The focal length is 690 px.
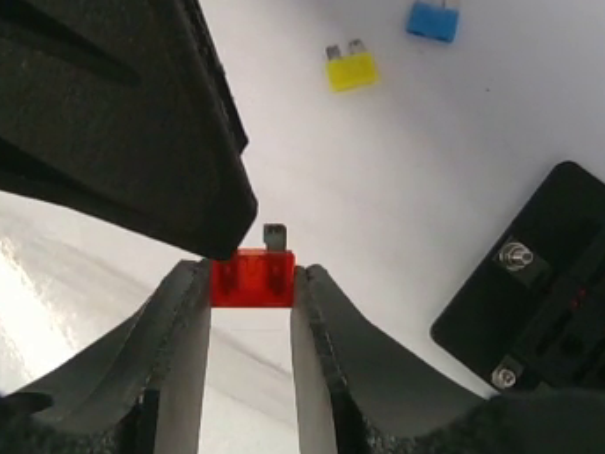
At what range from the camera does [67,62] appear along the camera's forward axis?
10.1cm

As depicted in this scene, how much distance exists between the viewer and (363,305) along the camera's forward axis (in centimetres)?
26.7

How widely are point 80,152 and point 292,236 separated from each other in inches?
6.53

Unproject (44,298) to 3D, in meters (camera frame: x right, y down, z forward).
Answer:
(-0.104, 0.029, 0.274)

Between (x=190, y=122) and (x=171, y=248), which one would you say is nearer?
(x=190, y=122)

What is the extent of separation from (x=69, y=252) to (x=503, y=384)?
173 millimetres

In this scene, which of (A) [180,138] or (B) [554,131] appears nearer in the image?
(A) [180,138]

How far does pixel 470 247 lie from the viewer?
0.266m

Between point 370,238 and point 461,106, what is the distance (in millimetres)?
62

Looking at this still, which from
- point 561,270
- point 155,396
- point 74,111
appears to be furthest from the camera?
point 561,270

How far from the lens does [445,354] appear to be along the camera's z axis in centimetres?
26.3

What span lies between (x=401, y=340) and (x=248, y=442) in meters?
0.070

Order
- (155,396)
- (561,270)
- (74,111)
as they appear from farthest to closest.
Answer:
(561,270) > (74,111) > (155,396)

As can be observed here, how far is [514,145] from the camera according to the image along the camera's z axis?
26.8cm

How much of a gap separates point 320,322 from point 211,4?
20.6 cm

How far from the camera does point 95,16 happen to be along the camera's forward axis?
9.9cm

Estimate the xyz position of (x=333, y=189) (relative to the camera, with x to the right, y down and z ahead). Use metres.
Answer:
(0.012, -0.015, 0.270)

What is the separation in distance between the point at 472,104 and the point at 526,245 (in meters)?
0.057

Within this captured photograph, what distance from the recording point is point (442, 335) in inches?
10.28

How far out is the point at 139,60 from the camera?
10.4 centimetres

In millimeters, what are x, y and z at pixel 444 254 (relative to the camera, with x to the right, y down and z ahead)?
(53, 10, 266)

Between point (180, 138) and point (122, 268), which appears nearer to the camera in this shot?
point (180, 138)

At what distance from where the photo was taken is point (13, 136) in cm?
10.4
